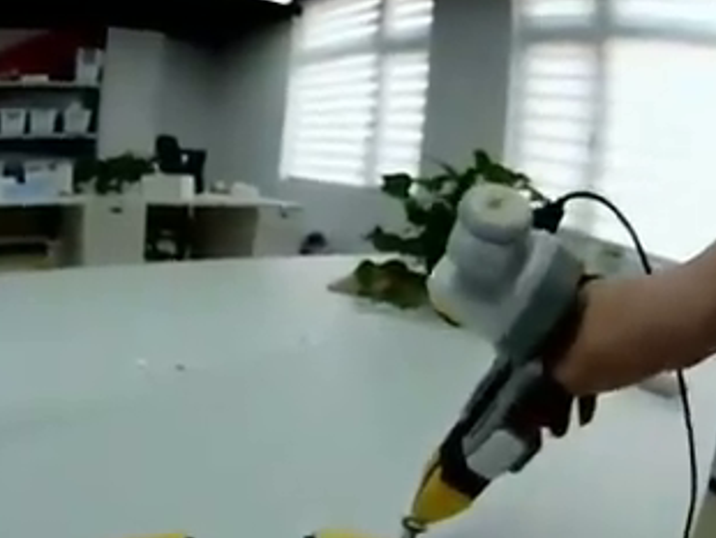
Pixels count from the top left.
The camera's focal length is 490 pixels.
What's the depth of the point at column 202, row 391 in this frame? About 545 mm.
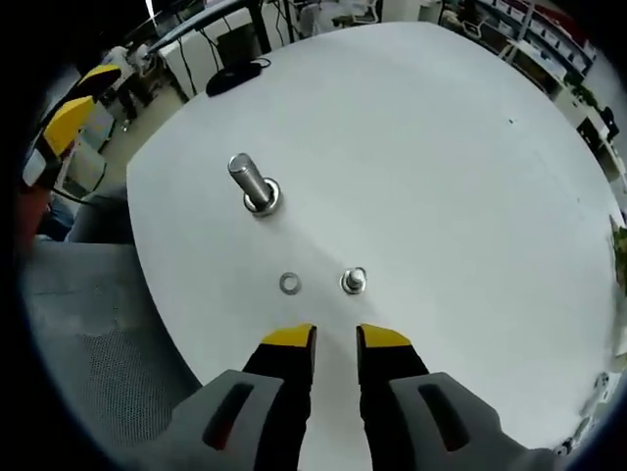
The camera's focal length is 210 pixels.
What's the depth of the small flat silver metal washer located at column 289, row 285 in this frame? About 170 mm.
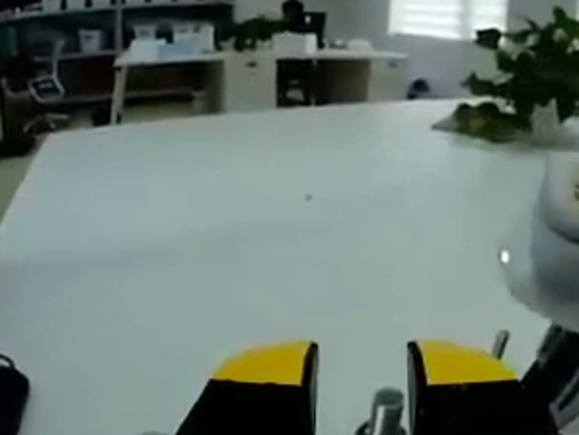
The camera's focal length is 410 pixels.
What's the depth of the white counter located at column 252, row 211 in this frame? About 605 mm.
